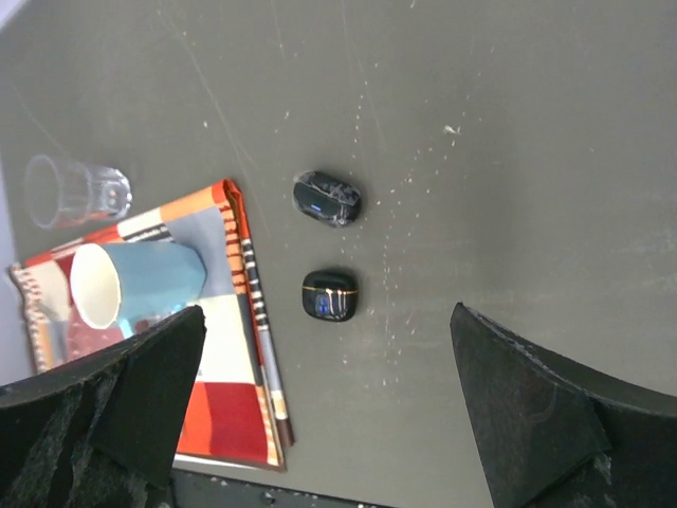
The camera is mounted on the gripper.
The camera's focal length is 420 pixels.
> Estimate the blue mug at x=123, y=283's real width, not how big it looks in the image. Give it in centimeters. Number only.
7.5
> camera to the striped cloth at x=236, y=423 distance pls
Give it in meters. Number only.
0.457
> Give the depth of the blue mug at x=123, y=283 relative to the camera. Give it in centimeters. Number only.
36.9
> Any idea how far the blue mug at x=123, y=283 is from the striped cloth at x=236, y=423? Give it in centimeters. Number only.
20.0
